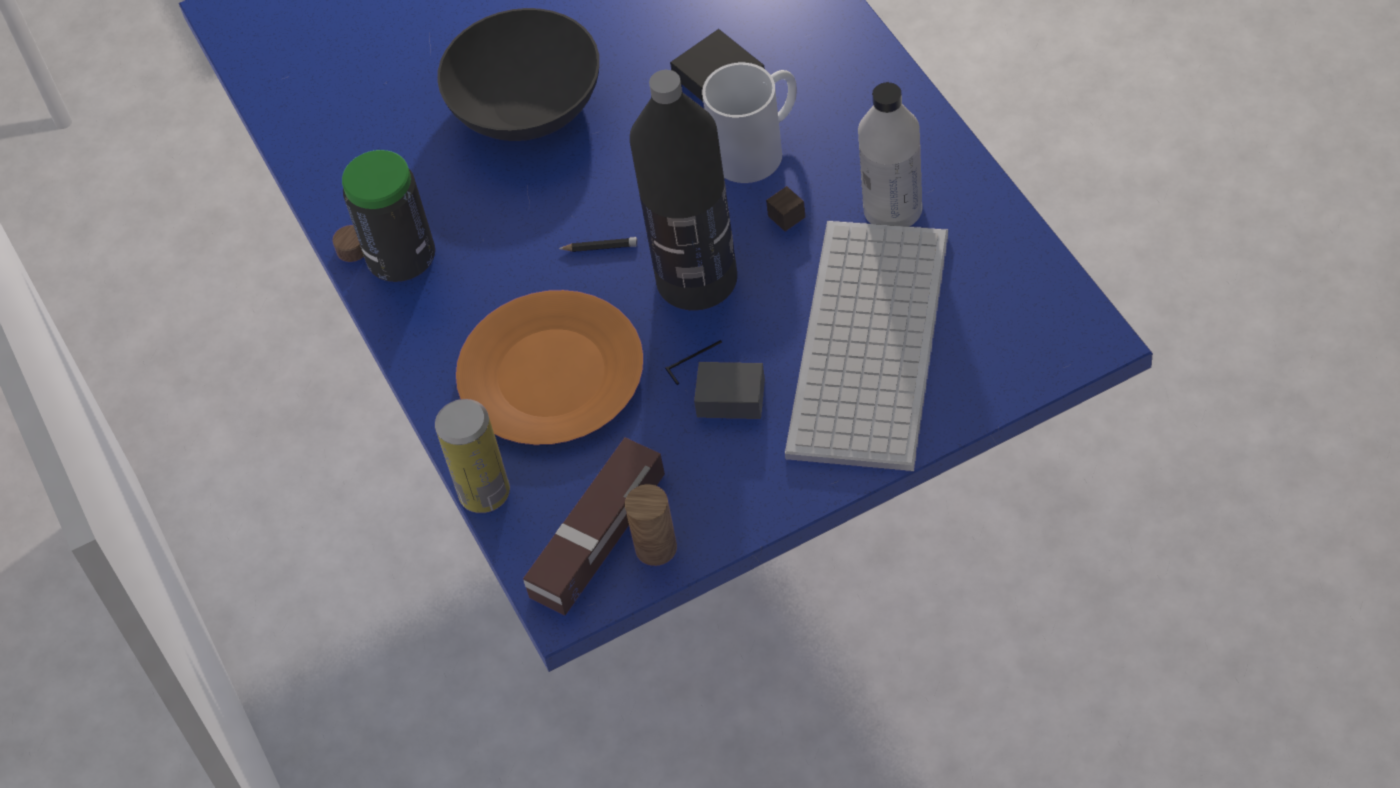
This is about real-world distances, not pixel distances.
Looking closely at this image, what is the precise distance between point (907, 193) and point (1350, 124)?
137.4 cm

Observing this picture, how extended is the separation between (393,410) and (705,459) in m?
1.181

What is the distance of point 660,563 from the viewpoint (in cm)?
236.0

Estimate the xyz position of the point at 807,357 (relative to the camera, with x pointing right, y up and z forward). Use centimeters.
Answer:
(11.1, 3.8, 247.2)

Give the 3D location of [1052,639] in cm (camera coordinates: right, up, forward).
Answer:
(47.0, -32.8, 319.6)

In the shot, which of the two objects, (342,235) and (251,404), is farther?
(251,404)

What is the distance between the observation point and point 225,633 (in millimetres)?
3329

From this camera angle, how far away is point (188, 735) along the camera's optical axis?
2102 mm

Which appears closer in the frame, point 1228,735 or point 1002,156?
point 1228,735

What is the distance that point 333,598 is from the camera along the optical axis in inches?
131.65

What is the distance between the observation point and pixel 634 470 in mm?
2382

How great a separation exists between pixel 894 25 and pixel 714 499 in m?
1.642

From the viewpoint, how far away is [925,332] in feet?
8.121

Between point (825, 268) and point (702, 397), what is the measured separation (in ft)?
0.700

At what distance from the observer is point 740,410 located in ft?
8.006

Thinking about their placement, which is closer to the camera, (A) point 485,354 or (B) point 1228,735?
(A) point 485,354

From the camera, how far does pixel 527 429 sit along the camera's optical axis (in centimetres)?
245.7
